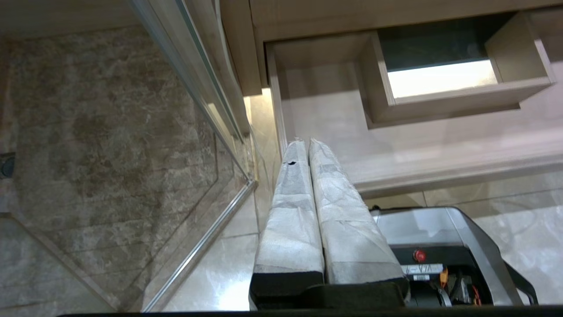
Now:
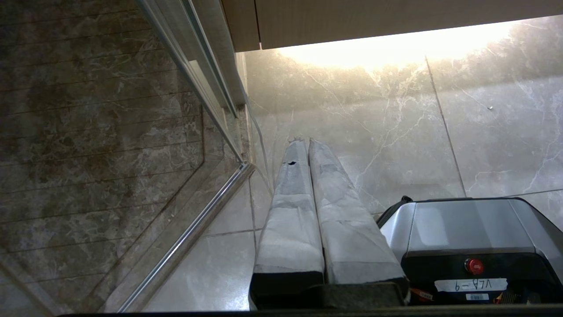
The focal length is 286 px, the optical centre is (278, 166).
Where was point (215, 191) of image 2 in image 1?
[227, 203]
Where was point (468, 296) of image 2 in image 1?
[415, 277]
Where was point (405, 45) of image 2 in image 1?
hidden
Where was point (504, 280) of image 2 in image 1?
[440, 265]
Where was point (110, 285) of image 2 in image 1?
[146, 278]
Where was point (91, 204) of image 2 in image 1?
[128, 214]
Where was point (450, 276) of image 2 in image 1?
[402, 264]
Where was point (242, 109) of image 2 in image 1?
[247, 136]
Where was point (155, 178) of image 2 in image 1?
[179, 193]
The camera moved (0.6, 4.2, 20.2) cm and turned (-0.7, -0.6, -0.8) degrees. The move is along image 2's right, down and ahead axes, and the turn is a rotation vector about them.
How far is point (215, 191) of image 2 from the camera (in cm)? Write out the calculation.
Same point in image 1: (227, 203)
Lens distortion: small
Corrected for the turn = (227, 203) rotated by (0.7, 0.6, 0.8) degrees = (230, 199)
Disparity in x = 230 − 215 = 15 px
Pixels from centre = 230 − 278 = -48 px
Depth = (focal length × move right − pixels from centre × move ahead) / disparity = (286 × 0.6 − (-48) × 20.2) / 15 = (171.6 − (-969.6)) / 15 = 1141.2 / 15 = 76.1 cm
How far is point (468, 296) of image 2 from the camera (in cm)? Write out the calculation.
Same point in image 1: (415, 277)
Lens distortion: small
Corrected for the turn = (415, 277) rotated by (0.7, 0.6, 0.8) degrees = (417, 275)
Disparity in x = 417 − 468 = -51 px
Pixels from centre = 417 − 278 = 139 px
Depth = (focal length × move right − pixels from centre × move ahead) / disparity = (286 × 0.6 − 139 × 20.2) / (-51) = (171.6 − 2807.8) / (-51) = -2636.2 / (-51) = 51.7 cm
